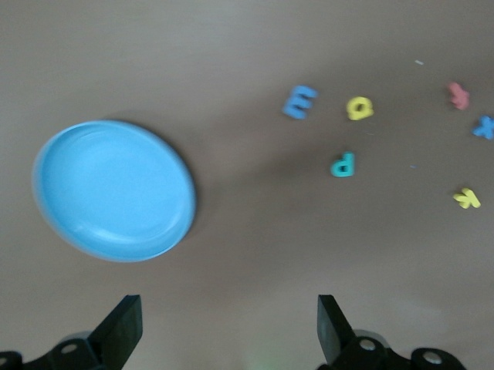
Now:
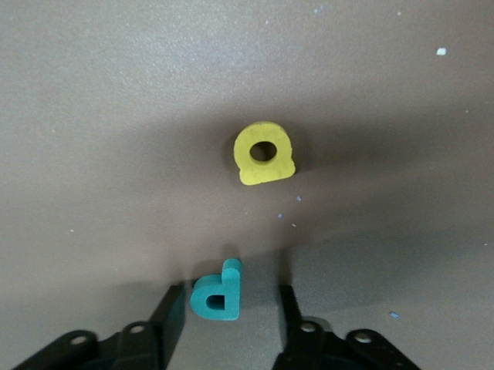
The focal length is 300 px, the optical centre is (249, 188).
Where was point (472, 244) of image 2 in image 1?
[440, 131]
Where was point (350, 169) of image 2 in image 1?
[390, 109]
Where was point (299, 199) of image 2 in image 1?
[372, 123]
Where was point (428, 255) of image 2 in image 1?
[423, 138]
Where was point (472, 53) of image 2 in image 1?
[430, 61]
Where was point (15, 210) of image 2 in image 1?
[265, 144]
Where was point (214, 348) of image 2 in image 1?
[340, 192]
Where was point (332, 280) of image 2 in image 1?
[386, 154]
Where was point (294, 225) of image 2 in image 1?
[370, 134]
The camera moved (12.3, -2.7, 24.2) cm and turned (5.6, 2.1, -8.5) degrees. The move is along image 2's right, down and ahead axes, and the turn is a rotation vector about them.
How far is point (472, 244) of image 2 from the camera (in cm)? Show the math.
Match in image 1: (440, 131)
Lens distortion: small
Without the rotation = (440, 131) rotated by (-5.6, -2.1, 8.5) degrees = (427, 189)
Parallax in y = 189 - 244 = -55 px
Pixels from centre = 189 - 188 = 1 px
Depth = (focal length * move down - pixels from centre * move ahead) / parallax = (300 * (-2.7) - 1 * 24.2) / (-55) = (-810 - 24.2) / (-55) = -834.2 / (-55) = 15.2 cm
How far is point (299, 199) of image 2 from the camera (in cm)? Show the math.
Match in image 1: (372, 123)
Lens distortion: small
Without the rotation = (372, 123) rotated by (-5.6, -2.1, 8.5) degrees = (364, 171)
Parallax in x = 364 - 299 = 65 px
Pixels from centre = 364 - 249 = 115 px
Depth = (focal length * move right - pixels from centre * move ahead) / parallax = (300 * 12.3 - 115 * 24.2) / 65 = (3690 - 2783) / 65 = 907 / 65 = 14.0 cm
